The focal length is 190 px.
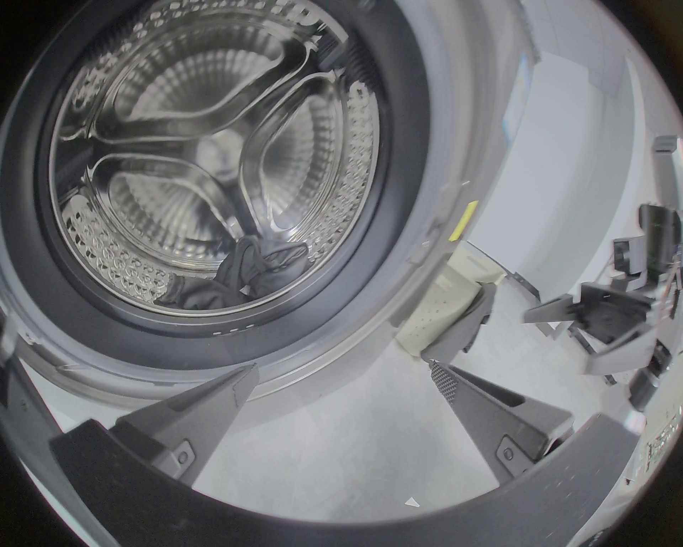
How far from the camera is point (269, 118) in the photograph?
25.3 centimetres

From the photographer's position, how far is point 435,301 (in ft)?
1.650

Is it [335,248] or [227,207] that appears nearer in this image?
[335,248]

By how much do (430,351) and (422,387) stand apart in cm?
16.4

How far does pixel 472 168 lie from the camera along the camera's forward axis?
6.09 inches

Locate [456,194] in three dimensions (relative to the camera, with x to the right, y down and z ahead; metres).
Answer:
(0.125, -0.084, 0.171)

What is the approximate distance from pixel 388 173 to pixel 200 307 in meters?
0.263

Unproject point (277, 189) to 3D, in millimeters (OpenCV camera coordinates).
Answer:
(-129, -167, 344)

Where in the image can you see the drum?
[205, 157]

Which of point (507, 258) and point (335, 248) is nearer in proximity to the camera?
point (335, 248)

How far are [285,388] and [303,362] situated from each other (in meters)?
0.069

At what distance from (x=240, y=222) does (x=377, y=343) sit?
369 millimetres

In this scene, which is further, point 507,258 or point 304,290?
point 507,258

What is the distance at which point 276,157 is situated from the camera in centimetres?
30.6

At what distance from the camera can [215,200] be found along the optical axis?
298 millimetres

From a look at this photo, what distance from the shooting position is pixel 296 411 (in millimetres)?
380

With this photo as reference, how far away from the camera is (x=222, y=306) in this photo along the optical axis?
220 millimetres

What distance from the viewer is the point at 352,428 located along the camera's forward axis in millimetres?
377
